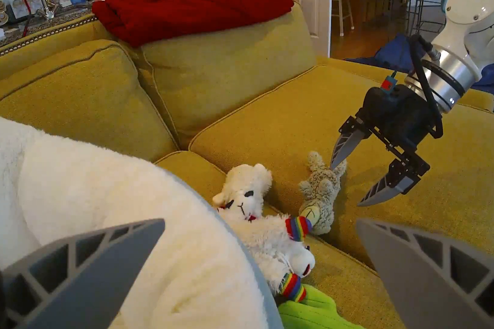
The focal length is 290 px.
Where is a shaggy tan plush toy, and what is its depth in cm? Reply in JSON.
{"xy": [319, 189], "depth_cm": 46.0}
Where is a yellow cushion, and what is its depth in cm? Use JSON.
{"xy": [83, 93], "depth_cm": 55.3}
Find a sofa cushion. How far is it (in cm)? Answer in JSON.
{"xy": [196, 77], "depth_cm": 72.7}
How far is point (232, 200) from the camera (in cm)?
41.8
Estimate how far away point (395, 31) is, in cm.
346.2
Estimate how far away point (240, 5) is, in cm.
78.4
